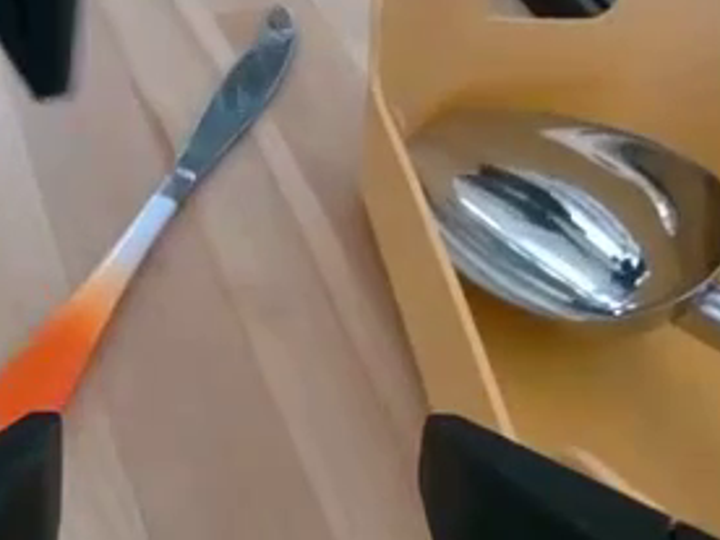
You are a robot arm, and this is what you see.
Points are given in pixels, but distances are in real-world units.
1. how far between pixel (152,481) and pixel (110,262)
7.7 cm
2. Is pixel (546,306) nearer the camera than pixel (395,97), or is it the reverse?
Pixel (546,306)
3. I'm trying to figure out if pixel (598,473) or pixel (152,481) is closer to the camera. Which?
Pixel (152,481)
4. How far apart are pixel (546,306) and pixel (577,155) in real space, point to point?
5.0 cm
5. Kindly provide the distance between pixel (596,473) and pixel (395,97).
13.4 cm
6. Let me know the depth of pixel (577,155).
27.6 cm
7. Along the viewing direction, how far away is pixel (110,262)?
26.3 cm
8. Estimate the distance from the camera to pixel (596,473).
25.6 cm
